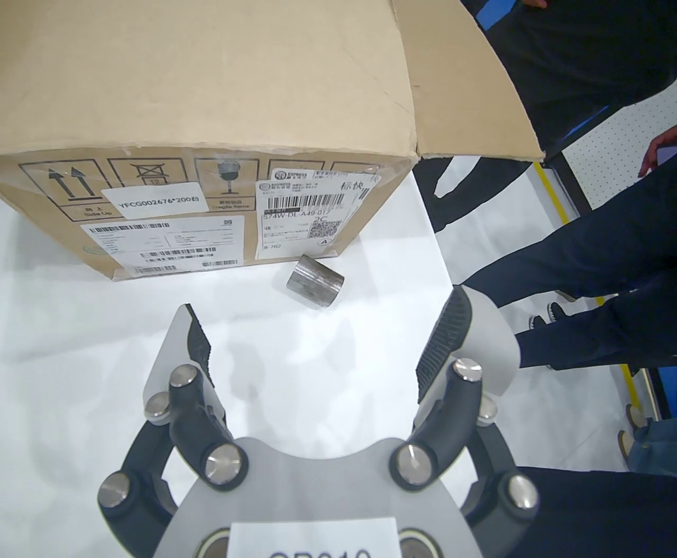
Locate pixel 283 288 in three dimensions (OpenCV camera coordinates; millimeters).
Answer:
(-53, 13, 269)

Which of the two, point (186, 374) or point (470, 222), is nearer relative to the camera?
point (186, 374)

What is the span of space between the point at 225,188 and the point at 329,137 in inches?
2.61

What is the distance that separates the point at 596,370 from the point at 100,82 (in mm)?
1957

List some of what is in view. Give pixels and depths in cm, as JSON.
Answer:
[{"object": "short steel cylinder", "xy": [316, 287], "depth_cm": 25.1}]

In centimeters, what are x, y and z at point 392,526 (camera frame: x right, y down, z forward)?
(1.1, 4.9, 4.8)

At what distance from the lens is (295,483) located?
54mm

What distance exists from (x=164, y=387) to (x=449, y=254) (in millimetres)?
1278

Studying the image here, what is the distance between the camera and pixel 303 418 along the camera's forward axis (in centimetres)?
23.7

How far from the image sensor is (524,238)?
1.420 meters

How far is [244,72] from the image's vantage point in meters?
0.123

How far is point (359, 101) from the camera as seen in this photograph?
144mm

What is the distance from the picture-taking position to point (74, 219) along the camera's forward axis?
0.451ft

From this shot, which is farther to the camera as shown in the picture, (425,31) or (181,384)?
(425,31)

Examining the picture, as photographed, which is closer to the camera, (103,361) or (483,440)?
(483,440)

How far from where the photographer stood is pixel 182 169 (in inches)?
4.89

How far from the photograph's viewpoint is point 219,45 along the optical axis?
0.121m

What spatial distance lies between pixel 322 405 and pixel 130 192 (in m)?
0.227
